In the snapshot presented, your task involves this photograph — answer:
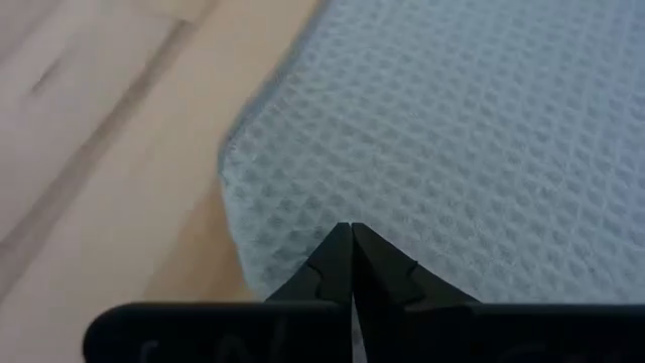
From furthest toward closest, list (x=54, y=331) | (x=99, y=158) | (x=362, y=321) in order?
(x=99, y=158) > (x=54, y=331) > (x=362, y=321)

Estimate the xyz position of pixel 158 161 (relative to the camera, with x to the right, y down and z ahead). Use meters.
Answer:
(-0.064, -0.009, 0.125)

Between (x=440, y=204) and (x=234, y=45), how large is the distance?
0.109 metres

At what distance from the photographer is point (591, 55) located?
0.443 ft

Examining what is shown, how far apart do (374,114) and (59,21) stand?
0.496ft

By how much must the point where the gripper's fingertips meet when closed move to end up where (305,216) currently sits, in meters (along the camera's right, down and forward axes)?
(-0.017, -0.008, 0.006)

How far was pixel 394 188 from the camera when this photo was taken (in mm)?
118

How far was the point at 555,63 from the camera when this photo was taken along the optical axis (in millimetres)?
134

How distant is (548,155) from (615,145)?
0.026 m

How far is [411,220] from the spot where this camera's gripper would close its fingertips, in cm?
2.2

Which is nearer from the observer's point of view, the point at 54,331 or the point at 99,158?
the point at 54,331

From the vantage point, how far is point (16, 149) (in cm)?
12.8

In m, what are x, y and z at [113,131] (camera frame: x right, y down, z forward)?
(-0.085, -0.022, 0.130)

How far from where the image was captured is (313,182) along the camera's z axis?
119 millimetres

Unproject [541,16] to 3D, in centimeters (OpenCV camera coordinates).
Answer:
(9.5, -7.4, 14.2)

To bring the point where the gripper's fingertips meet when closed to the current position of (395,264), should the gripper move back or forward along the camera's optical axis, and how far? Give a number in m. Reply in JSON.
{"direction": "back", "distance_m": 0.035}

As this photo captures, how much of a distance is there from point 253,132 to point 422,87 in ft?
0.230

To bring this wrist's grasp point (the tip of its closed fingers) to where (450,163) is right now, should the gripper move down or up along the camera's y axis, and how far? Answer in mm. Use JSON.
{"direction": "up", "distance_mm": 27}

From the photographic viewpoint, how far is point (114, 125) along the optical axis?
0.429ft

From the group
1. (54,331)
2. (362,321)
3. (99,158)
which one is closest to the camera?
(362,321)

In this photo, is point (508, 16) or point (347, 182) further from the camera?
point (508, 16)

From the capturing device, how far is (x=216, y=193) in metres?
0.121

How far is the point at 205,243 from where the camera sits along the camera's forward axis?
11.5 cm

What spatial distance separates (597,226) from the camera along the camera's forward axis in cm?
11.3

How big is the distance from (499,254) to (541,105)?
0.064 metres

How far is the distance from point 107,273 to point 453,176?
0.127 m

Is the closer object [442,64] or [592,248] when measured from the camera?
[592,248]
